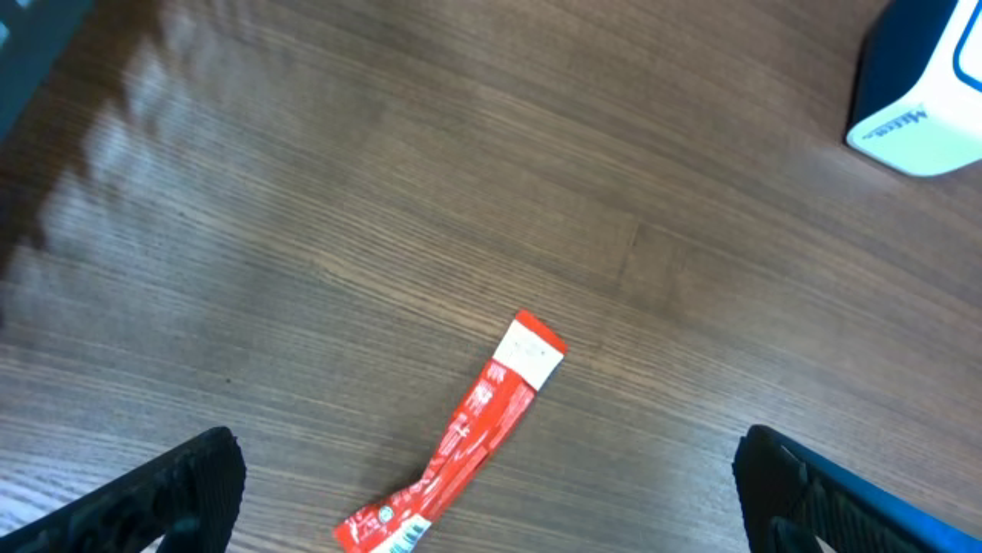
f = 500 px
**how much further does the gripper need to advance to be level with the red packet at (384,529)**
9.1cm

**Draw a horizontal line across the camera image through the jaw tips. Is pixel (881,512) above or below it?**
below

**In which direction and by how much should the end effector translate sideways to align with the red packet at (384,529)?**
left: 5.1cm

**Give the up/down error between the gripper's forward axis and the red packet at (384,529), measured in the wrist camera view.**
down: 14.2cm

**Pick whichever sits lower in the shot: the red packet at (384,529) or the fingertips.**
the red packet at (384,529)

